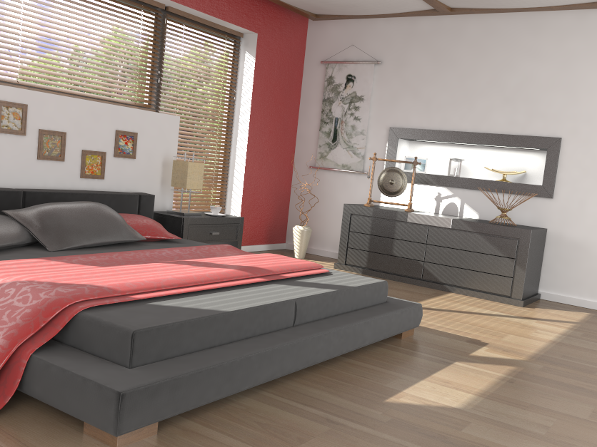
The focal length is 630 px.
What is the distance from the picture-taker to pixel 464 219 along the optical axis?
210 inches

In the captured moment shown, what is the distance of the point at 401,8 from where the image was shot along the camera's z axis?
217 inches

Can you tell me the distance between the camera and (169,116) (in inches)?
202

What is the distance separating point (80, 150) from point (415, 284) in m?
2.86

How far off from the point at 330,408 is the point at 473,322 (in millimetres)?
2034

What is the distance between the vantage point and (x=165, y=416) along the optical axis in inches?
79.9

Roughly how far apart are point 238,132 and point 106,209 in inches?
98.2

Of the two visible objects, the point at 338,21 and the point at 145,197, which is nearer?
the point at 145,197

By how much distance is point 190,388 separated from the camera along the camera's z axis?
210 cm

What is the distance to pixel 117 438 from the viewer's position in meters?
1.90

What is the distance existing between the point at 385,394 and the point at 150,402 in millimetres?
1057

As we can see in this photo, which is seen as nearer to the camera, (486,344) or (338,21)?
(486,344)

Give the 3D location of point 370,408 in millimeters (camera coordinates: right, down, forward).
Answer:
(281, 718, 2430)

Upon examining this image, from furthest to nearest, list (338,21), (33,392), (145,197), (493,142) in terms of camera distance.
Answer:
(338,21), (493,142), (145,197), (33,392)

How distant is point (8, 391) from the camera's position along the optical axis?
2.08 m

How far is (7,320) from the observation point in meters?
2.22

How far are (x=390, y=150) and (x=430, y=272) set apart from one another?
140cm

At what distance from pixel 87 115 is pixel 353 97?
2776 mm

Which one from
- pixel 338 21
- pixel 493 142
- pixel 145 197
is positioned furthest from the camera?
pixel 338 21

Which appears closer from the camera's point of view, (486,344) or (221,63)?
(486,344)

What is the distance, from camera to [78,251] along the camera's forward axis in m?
3.51

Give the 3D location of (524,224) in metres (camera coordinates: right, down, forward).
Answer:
(1.95, 0.01, 5.41)

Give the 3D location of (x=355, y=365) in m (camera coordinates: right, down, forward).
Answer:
(0.27, 0.67, 2.96)
